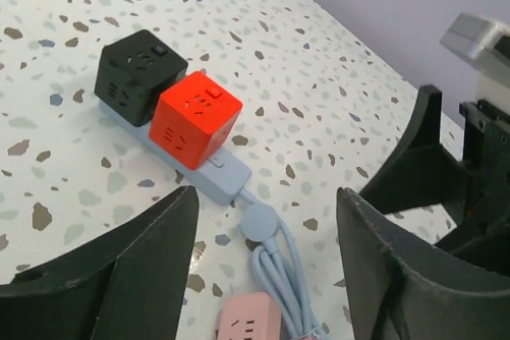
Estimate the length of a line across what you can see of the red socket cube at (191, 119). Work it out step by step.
Real size ≈ 8.1 cm
Edge pixels: (167, 152), (217, 84)
Size in pixels = √((217 − 167)² + (152 − 84)²) = 84 px
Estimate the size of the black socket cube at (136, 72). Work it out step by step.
Real size ≈ 8.0 cm
Edge pixels: (109, 106), (161, 42)
Size in pixels = √((161 − 109)² + (106 − 42)²) = 82 px
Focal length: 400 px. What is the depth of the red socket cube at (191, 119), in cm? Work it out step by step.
Distance from the camera = focal length × real size ÷ size in pixels = 400 × 8.1 ÷ 84 = 38.6 cm
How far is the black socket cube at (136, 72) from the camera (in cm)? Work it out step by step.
Distance from the camera = focal length × real size ÷ size in pixels = 400 × 8.0 ÷ 82 = 39.0 cm
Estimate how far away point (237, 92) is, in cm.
52.6
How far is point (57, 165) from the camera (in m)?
0.36
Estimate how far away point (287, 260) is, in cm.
40.2
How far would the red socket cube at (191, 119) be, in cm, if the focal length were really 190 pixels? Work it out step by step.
Distance from the camera = focal length × real size ÷ size in pixels = 190 × 8.1 ÷ 84 = 18.3 cm
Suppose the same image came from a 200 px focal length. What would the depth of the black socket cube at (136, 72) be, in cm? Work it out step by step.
Distance from the camera = focal length × real size ÷ size in pixels = 200 × 8.0 ÷ 82 = 19.5 cm
